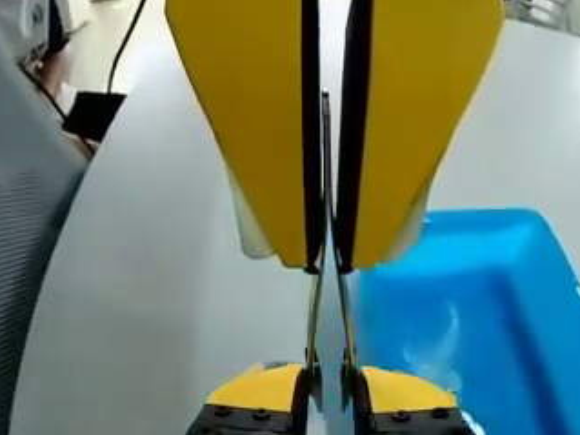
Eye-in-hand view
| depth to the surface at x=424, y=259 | 22 cm |
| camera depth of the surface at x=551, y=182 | 30 cm |
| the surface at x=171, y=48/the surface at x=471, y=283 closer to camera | The surface at x=471, y=283 |
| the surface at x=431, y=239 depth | 21 cm |
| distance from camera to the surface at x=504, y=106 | 39 cm |
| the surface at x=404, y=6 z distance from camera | 5 cm |
